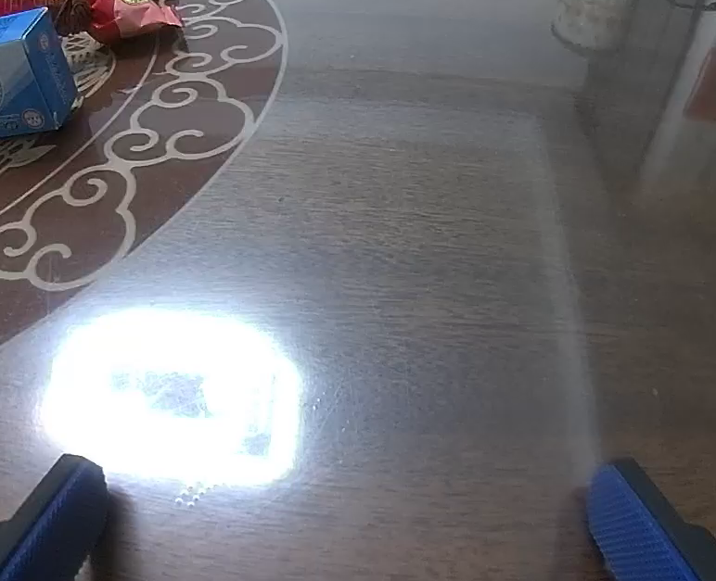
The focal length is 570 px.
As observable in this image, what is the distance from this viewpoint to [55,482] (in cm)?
9.2

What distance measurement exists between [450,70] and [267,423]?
15.0cm

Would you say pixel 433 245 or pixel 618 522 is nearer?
pixel 618 522

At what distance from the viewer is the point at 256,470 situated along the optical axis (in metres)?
0.114

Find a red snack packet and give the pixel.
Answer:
(57, 10)

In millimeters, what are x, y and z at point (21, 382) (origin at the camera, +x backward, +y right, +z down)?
(-123, -83, 23)

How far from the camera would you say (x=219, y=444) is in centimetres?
11.7

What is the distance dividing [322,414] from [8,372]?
8.1 centimetres

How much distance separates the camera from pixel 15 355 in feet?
0.420

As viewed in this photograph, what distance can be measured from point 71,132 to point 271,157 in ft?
0.257

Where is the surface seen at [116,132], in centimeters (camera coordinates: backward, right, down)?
(-18.1, -8.4, -5.5)

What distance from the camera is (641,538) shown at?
0.274 feet

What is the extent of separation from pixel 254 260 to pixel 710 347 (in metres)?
0.125

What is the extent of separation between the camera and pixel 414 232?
154 millimetres

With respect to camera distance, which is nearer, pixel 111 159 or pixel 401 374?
pixel 401 374

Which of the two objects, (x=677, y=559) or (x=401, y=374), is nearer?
(x=677, y=559)

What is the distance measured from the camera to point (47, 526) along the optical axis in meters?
0.082

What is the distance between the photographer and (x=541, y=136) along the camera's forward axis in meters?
0.182
